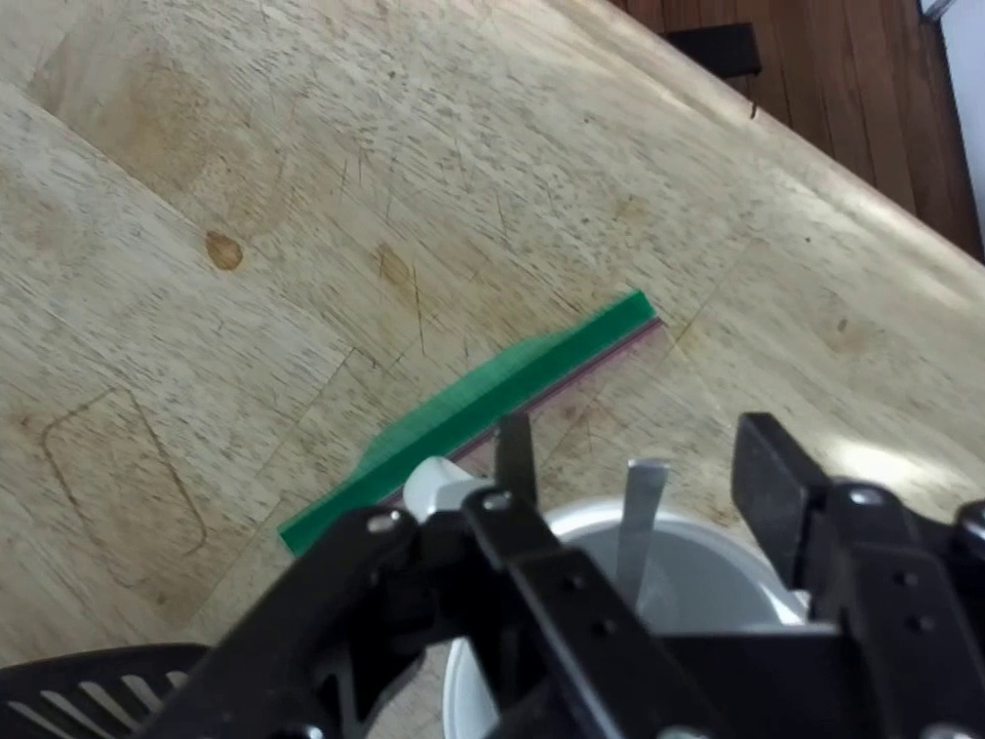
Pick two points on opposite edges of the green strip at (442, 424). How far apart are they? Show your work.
Physical size ≈ 16.5 cm
Edges: (280, 532), (641, 293)
Size in the image = √((641 − 280)² + (532 − 293)²) = 433 px
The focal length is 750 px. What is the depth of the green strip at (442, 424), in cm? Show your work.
Depth = focal length × physical size ÷ size in the image = 750 × 16.5 ÷ 433 = 28.6 cm
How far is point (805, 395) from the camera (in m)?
0.282
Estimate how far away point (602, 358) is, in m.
0.286
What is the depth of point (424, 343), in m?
0.291
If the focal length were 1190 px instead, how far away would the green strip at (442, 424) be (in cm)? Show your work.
Depth = focal length × physical size ÷ size in the image = 1190 × 16.5 ÷ 433 = 45.3 cm
